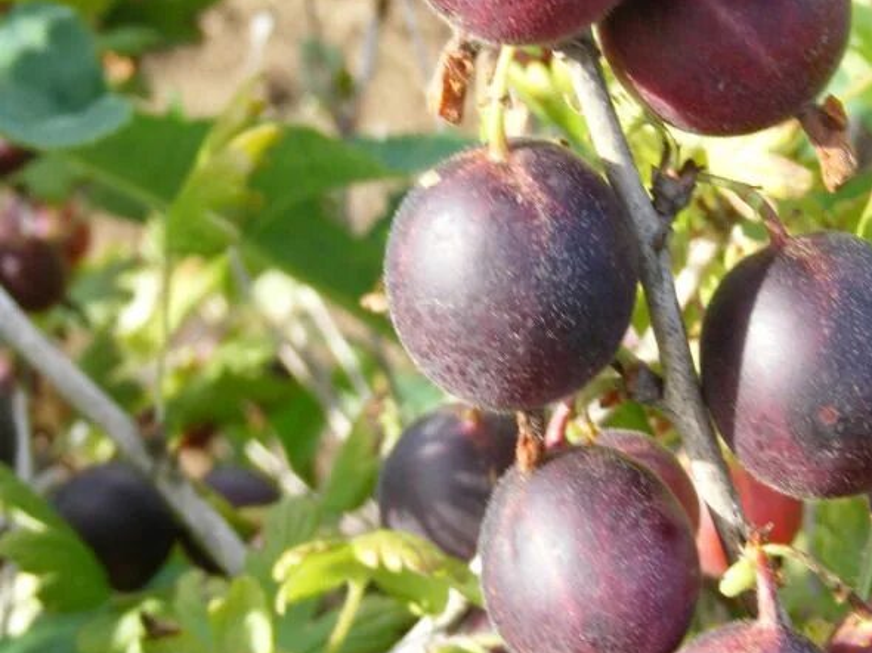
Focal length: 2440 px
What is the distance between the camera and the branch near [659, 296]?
Looks like 0.185 m.
